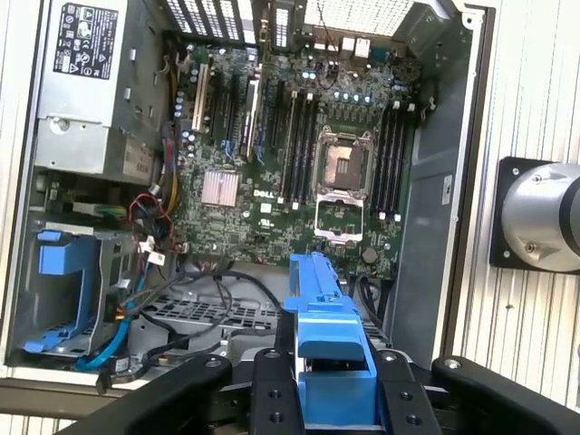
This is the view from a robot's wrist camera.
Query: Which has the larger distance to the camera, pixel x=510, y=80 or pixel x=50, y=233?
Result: Pixel x=510, y=80
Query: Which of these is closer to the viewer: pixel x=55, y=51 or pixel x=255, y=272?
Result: Pixel x=55, y=51
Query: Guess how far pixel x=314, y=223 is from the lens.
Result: ~47.9 cm
